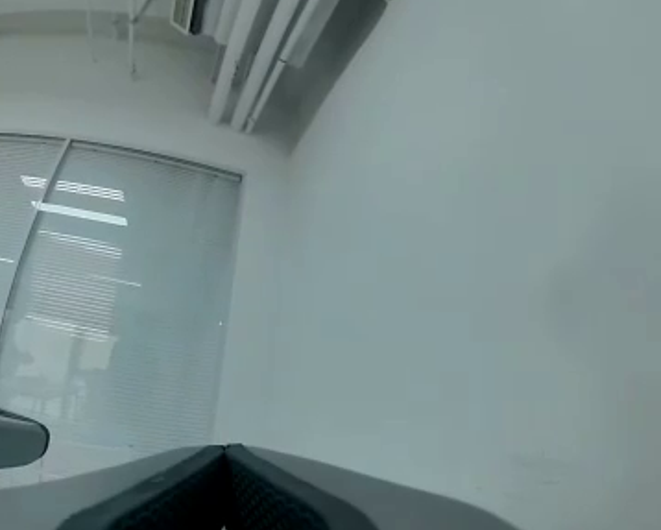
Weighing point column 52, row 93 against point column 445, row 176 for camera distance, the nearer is point column 445, row 176.
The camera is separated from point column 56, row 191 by 100 centimetres.
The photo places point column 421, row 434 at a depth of 57 centimetres.
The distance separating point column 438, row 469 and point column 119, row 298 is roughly 136 centimetres.
